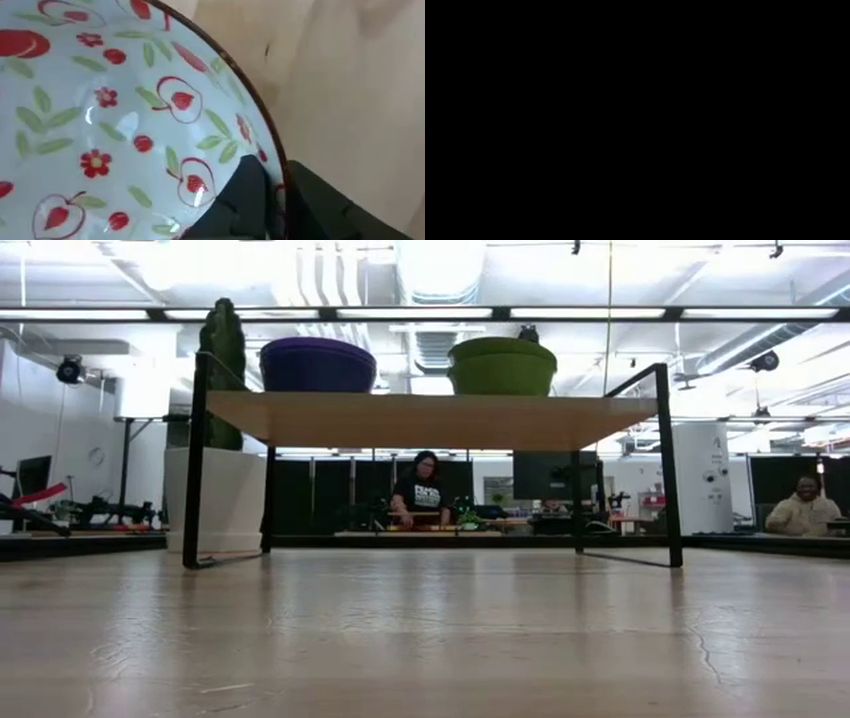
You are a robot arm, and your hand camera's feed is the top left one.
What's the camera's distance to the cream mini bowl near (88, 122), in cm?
The cream mini bowl near (88, 122) sits about 13.9 cm away.
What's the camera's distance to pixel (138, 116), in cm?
Pixel (138, 116) sits about 14.0 cm away.
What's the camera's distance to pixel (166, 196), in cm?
Pixel (166, 196) sits about 14.4 cm away.
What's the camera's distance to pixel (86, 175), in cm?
Pixel (86, 175) sits about 14.1 cm away.
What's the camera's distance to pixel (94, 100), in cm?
Pixel (94, 100) sits about 13.6 cm away.
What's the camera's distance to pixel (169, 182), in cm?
Pixel (169, 182) sits about 14.4 cm away.
